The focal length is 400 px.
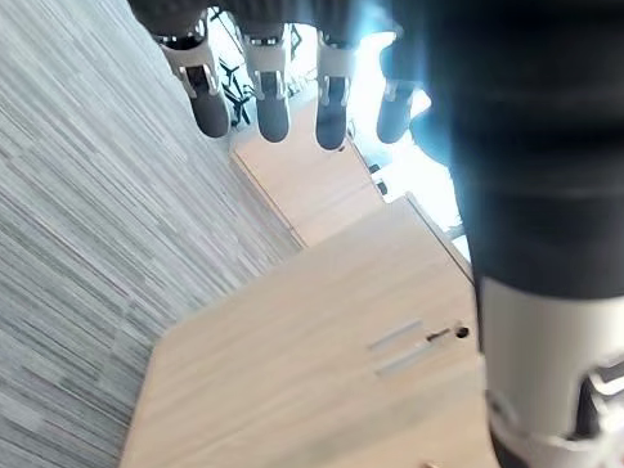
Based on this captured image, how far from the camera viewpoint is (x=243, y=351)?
77.7cm

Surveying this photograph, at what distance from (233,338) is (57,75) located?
36.17 inches

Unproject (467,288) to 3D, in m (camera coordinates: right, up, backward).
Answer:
(0.228, -0.081, -0.612)

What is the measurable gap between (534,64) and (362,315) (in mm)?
654

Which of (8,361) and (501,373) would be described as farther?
(8,361)

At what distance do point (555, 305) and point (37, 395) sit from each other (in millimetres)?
825

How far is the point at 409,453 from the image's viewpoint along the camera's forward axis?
506 millimetres

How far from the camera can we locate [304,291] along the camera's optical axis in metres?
0.80

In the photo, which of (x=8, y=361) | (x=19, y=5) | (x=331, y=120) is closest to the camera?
(x=331, y=120)

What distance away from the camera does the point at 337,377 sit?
0.63m

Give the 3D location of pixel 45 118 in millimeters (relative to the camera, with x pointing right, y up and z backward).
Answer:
(-671, 290, -978)

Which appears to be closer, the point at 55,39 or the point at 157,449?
the point at 157,449

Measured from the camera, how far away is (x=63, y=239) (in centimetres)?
84.4

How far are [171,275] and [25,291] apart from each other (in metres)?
0.41

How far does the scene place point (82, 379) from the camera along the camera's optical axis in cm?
74.2

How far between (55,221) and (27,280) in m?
0.16

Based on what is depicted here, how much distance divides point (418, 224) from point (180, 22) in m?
0.70

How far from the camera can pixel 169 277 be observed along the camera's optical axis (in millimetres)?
1096

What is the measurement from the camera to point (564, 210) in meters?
0.06

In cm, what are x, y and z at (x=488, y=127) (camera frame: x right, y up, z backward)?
(2.4, 1.4, -5.6)

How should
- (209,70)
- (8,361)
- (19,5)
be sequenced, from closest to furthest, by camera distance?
(209,70)
(8,361)
(19,5)

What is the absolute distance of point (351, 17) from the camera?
79 millimetres

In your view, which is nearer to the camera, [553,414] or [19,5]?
[553,414]
